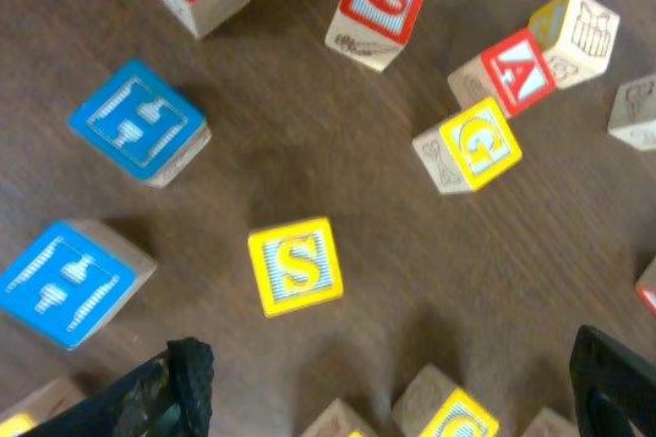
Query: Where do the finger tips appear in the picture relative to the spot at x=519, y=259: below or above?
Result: below
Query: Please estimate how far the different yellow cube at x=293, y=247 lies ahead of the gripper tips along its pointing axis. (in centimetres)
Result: approx. 5.6cm
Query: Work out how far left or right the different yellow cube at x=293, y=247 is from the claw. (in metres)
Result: 0.031m to the left
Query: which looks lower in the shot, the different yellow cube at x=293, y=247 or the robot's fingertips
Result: the robot's fingertips
